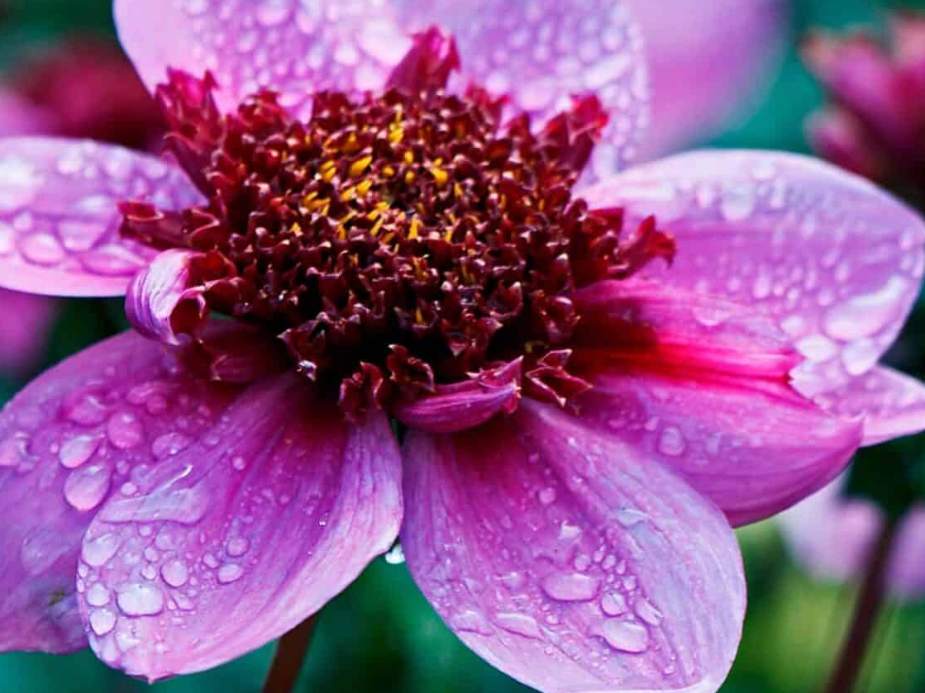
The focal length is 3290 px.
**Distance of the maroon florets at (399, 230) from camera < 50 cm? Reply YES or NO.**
YES

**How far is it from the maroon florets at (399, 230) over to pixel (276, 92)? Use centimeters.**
1.8 cm

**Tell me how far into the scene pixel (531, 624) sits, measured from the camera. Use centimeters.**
21.9 cm

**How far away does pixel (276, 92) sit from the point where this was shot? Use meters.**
0.246 m

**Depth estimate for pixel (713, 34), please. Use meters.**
0.337 m

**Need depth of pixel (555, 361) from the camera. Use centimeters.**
22.9 cm

